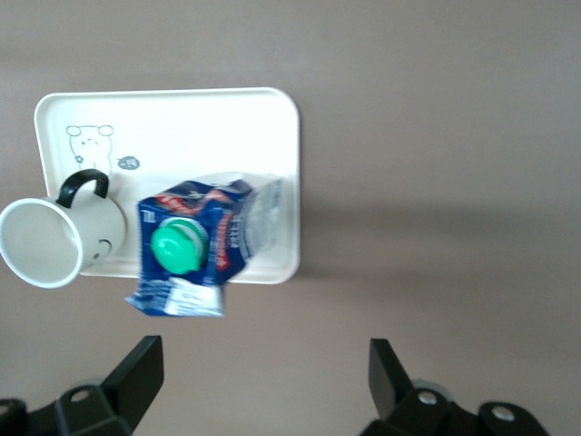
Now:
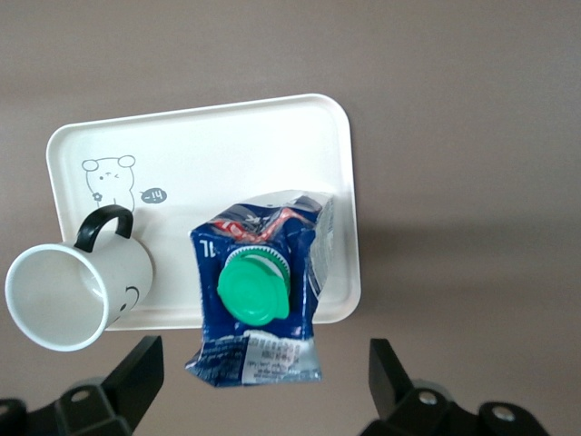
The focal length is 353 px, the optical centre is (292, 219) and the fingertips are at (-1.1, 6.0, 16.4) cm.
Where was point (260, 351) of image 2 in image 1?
[181, 292]
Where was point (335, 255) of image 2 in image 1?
[280, 228]
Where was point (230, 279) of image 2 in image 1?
[158, 240]
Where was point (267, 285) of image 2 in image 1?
[183, 247]
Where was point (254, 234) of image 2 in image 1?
[190, 208]
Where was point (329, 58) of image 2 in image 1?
[287, 56]
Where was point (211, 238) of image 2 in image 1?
[150, 209]
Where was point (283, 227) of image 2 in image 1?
[205, 205]
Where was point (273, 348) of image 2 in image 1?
[190, 291]
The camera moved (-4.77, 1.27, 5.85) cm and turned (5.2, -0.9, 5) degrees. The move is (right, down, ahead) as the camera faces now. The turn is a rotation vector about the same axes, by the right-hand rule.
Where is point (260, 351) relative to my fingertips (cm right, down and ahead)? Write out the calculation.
In image 1: (181, 292)
Lens distortion: small
Without the rotation = (181, 292) rotated by (-5.2, 0.9, -5) degrees = (193, 335)
Parallax in x = 193 - 260 = -67 px
Pixels from centre = 193 - 292 = -99 px
Depth = (focal length * move right - pixels from centre * move ahead) / parallax = (353 * (-4.77) - (-99) * 5.85) / (-67) = (-1683.81 - (-579.15)) / (-67) = -1104.66 / (-67) = 16.5 cm
Right of the camera = (x - centre x) * depth / focal length = (260 - 292) * 16.5 / 353 = -1.5 cm
Down from the camera = (y - centre y) * depth / focal length = (351 - 219) * 16.5 / 353 = 6.2 cm
From the fingertips = (right, down, depth) - fingertips = (-1.5, 6.2, 16.5) - (-1.1, 6.0, 16.4) = (-0.4, 0.2, 0.1) cm
Between the fingers? yes
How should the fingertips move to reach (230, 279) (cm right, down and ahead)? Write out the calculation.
In image 1: (158, 240)
Lens distortion: small
Without the rotation = (158, 240) rotated by (-5.2, 0.9, -5) degrees = (167, 284)
Parallax in x = 167 - 230 = -63 px
Pixels from centre = 167 - 292 = -125 px
Depth = (focal length * move right - pixels from centre * move ahead) / parallax = (353 * (-4.77) - (-125) * 5.85) / (-63) = (-1683.81 - (-731.25)) / (-63) = -952.56 / (-63) = 15.1 cm
Right of the camera = (x - centre x) * depth / focal length = (230 - 292) * 15.1 / 353 = -2.7 cm
Down from the camera = (y - centre y) * depth / focal length = (279 - 219) * 15.1 / 353 = 2.6 cm
From the fingertips = (right, down, depth) - fingertips = (-2.7, 2.6, 15.1) - (-1.1, 6.0, 16.4) = (-1.6, -3.4, -1.3) cm
Between the fingers? no
